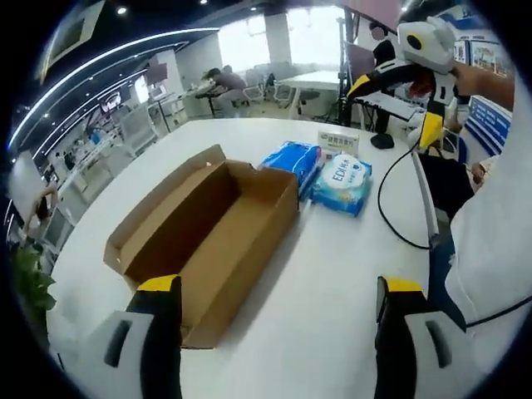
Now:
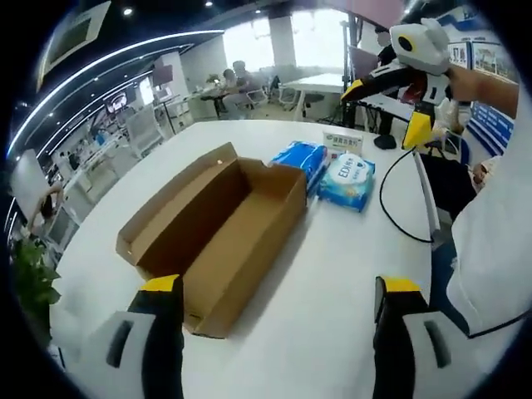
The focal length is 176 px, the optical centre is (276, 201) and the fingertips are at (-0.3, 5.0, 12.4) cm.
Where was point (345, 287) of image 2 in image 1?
[339, 293]
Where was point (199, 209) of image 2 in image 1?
[185, 215]
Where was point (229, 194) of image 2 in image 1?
[216, 198]
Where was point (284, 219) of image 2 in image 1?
[274, 225]
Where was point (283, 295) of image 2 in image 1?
[275, 302]
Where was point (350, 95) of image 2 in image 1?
[356, 91]
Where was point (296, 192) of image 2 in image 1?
[287, 197]
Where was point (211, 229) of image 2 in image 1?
[199, 234]
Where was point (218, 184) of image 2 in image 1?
[205, 187]
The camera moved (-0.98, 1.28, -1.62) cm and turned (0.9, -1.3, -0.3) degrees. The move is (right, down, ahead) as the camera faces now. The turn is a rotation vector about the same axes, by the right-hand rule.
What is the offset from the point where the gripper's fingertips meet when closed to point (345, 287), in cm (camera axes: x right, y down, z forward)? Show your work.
Same point in image 1: (339, 293)
Lens distortion: too large to triangulate
Depth by eye ≈ 23.3 cm
Right of the camera ≈ 10.7 cm
Down from the camera ≈ 13.2 cm
Offset = (right, down, depth) − fingertips = (10.7, 13.2, 23.3) − (-0.3, 5.0, 12.4) = (11.0, 8.2, 10.9) cm
Between the fingers? no
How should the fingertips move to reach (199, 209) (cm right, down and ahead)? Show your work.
Same point in image 1: (185, 215)
Lens distortion: small
With the camera's turn undone = (185, 215) rotated by (-0.9, 1.3, 0.3) degrees = (190, 217)
Parallax in x = 190 − 199 = -9 px, too small to triangulate
Depth by eye ≈ 29.7 cm
Right of the camera ≈ -14.0 cm
Down from the camera ≈ 1.3 cm
Offset = (right, down, depth) − fingertips = (-14.0, 1.3, 29.7) − (-0.3, 5.0, 12.4) = (-13.7, -3.7, 17.3) cm
Between the fingers? no
